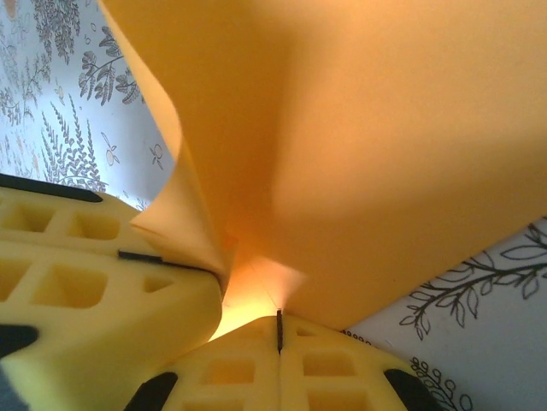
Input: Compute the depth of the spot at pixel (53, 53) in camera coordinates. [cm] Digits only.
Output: 19.5
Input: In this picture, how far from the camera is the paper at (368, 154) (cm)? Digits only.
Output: 6.4
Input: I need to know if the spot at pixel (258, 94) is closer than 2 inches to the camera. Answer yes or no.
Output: No.
